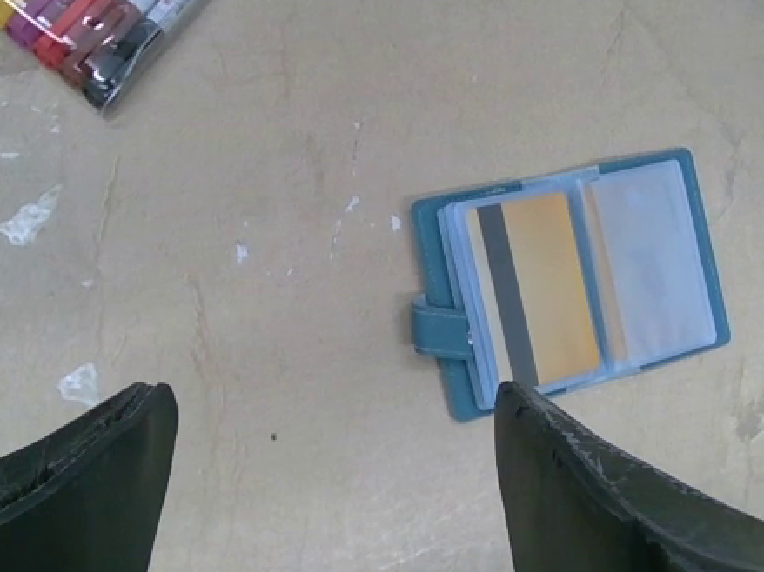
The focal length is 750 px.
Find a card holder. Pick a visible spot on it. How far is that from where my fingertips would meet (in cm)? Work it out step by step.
Where the fingertips would meet: pixel (332, 400), depth ~ 14.8 cm
Card holder: pixel (573, 296), depth ~ 34.9 cm
Forward = object depth - fingertip depth = 34.9 - 14.8 = 20.1 cm
Right of the fingertips ~ 10.2 cm
Down from the fingertips ~ -1.4 cm
Total distance = sqrt(forward**2 + right**2 + down**2) = sqrt(20.1**2 + 10.2**2 + (-1.4)**2) = 22.6 cm
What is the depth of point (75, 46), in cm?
29.6
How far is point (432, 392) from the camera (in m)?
0.342
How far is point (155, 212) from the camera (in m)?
0.314
